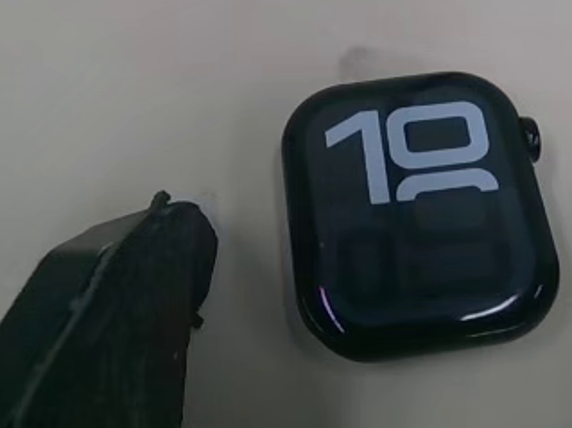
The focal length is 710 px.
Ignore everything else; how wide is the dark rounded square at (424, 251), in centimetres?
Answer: 3.4 centimetres
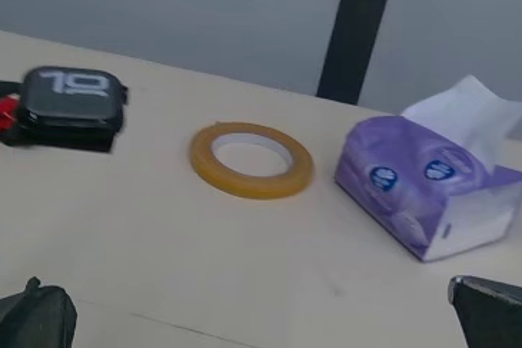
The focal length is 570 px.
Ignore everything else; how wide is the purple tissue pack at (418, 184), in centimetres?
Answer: 9.1 centimetres
